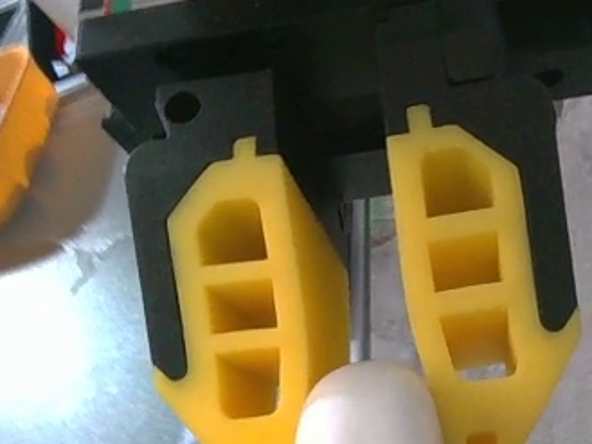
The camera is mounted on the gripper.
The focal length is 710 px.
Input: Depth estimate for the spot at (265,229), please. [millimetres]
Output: 111 mm
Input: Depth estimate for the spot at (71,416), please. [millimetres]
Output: 545 mm
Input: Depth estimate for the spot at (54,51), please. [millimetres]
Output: 936 mm
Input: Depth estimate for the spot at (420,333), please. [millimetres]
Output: 105 mm
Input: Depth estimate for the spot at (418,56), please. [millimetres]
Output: 110 mm
